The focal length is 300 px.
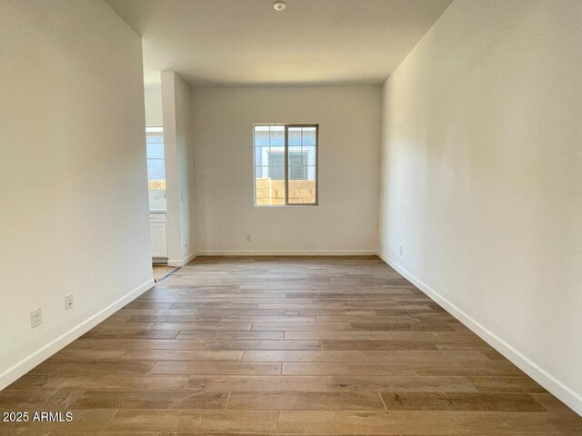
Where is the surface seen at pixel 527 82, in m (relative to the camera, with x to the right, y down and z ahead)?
(1.47, -0.85, 1.85)

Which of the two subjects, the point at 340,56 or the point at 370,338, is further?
the point at 340,56

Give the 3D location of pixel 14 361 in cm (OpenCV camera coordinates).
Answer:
(-168, 88, 181)

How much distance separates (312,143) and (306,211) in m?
1.20

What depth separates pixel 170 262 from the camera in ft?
15.3

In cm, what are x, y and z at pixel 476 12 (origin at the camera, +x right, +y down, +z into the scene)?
(147, -164, 237)

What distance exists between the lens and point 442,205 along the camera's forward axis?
293 centimetres

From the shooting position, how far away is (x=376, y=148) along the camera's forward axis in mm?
5199

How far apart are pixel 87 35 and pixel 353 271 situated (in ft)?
12.8

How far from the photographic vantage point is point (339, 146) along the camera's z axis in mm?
5207

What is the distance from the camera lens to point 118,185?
291 centimetres

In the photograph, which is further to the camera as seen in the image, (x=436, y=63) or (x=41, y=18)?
(x=436, y=63)

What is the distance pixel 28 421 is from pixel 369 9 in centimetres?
391

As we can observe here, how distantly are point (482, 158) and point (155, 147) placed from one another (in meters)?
4.78

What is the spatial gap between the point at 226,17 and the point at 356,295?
3.19 meters

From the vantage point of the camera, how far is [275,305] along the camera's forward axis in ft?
9.80

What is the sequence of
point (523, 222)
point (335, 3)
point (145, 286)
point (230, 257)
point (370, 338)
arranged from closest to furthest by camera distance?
point (523, 222) < point (370, 338) < point (335, 3) < point (145, 286) < point (230, 257)

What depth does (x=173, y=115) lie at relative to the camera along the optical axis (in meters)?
4.44

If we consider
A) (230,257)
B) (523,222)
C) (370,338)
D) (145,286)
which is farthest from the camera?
(230,257)

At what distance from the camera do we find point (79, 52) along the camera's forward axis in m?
2.40

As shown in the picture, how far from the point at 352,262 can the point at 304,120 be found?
2.57 m

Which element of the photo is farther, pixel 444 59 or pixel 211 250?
pixel 211 250

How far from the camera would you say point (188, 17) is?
2.99 meters
